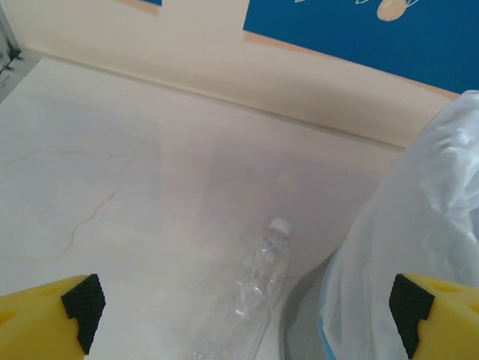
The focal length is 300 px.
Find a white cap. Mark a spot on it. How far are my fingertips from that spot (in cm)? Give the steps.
Where the fingertips would meet: pixel (244, 289), depth ~ 9.4 cm
White cap: pixel (279, 224), depth ~ 38.2 cm
Ahead = object depth - fingertip depth = 38.2 - 9.4 = 28.8 cm
Right of the fingertips ~ 5.0 cm
Down from the fingertips ~ 2.3 cm
Straight-line distance = sqrt(ahead**2 + right**2 + down**2) = sqrt(28.8**2 + 5.0**2 + 2.3**2) = 29.3 cm
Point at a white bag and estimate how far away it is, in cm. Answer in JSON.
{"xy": [426, 225], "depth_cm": 13.4}
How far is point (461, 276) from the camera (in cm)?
11.5
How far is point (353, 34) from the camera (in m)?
0.430
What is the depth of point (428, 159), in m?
0.157
